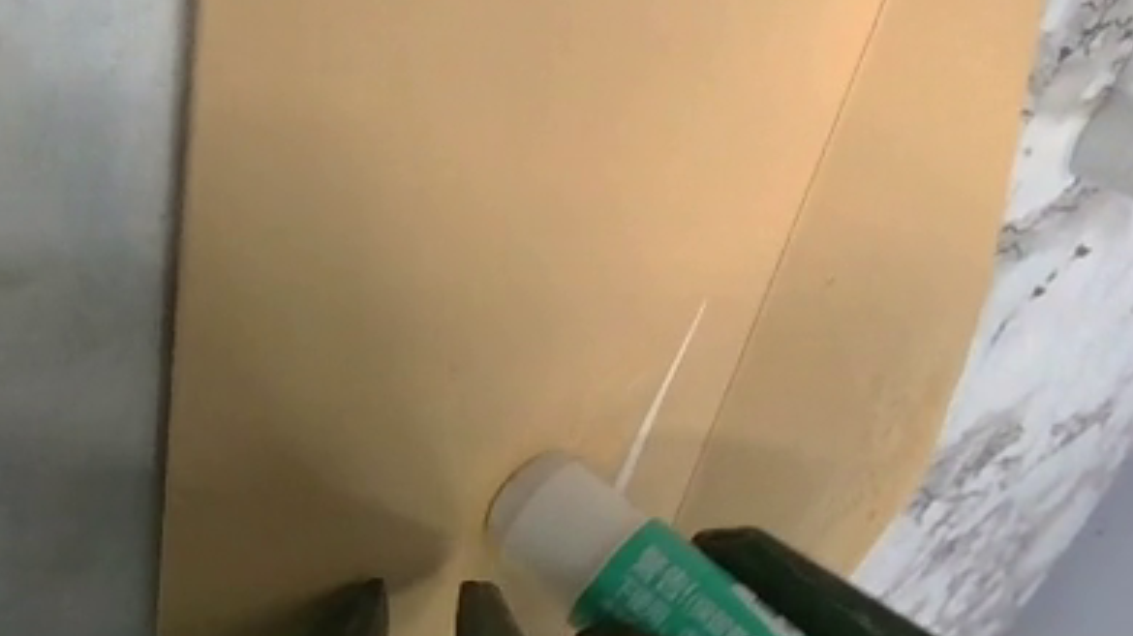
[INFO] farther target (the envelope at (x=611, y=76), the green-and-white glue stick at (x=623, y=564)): The green-and-white glue stick
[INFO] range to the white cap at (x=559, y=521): 15.5 centimeters
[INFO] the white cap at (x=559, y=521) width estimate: 1.7 centimeters
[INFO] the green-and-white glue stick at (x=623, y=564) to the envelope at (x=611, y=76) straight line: 6.2 centimeters
